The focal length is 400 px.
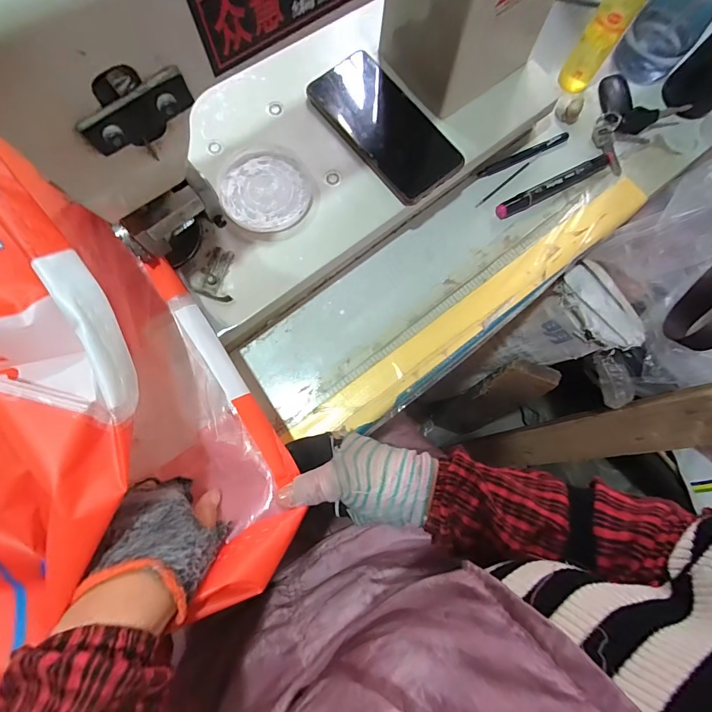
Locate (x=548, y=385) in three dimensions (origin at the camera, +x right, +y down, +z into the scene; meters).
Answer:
(0.307, 0.048, 0.633)

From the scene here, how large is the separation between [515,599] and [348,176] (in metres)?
0.378

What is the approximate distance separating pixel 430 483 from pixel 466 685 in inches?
5.50

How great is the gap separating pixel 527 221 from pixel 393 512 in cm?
35.8

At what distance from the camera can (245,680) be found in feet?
1.152

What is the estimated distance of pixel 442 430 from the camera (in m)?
1.114

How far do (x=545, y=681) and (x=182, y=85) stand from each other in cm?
34.4

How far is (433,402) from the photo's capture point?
40.33 inches

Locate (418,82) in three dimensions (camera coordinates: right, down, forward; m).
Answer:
(0.064, -0.280, 0.406)

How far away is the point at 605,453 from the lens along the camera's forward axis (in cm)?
65.1

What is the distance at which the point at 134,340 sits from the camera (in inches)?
14.52

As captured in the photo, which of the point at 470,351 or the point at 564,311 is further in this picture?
the point at 564,311

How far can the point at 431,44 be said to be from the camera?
1.191ft

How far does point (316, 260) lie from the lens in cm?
38.3

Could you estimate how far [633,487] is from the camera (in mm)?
854

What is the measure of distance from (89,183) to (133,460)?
25.3 centimetres

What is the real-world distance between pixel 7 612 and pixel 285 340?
28.8 cm

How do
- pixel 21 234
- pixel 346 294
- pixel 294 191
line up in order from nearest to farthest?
pixel 21 234
pixel 294 191
pixel 346 294

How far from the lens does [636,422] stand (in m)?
0.575

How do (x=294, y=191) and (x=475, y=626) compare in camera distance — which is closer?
(x=475, y=626)

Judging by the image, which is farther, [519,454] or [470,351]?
[519,454]

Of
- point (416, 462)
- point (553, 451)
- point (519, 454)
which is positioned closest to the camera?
point (416, 462)

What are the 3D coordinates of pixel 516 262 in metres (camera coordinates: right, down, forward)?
(0.180, -0.105, 0.444)
